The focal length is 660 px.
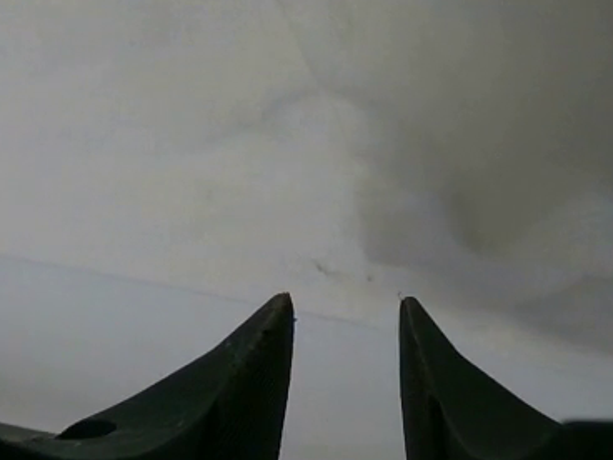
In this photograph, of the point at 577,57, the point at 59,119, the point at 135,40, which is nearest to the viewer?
the point at 577,57

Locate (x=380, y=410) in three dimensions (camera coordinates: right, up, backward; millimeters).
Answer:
(27, -66, -237)

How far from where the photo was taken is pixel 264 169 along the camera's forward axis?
0.586ft

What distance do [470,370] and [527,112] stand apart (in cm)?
7.5

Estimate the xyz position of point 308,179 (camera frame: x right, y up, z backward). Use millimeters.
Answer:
(1, 14, -177)

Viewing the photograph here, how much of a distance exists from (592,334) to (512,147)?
2.78 inches

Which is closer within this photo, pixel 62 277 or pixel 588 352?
pixel 588 352

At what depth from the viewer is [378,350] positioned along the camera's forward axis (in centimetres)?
21.6

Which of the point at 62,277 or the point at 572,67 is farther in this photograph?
the point at 62,277

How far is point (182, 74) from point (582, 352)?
0.14m

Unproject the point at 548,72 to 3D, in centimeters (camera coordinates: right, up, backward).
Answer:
(5.4, 3.5, -14.1)

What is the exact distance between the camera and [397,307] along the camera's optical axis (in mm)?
201

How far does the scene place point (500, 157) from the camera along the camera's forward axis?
15.8 cm

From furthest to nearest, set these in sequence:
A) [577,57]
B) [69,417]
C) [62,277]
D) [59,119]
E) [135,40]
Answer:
[69,417] → [62,277] → [59,119] → [135,40] → [577,57]

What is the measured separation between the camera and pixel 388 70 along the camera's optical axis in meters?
0.15

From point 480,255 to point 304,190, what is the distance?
5.2cm

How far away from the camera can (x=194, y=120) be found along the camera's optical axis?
17.4 centimetres

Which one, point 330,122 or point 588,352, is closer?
point 330,122

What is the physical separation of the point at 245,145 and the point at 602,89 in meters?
0.09

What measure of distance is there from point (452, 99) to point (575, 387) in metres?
0.11

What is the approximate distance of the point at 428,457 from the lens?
95mm

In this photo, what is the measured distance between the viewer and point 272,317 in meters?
0.14

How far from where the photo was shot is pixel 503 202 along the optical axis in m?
0.17
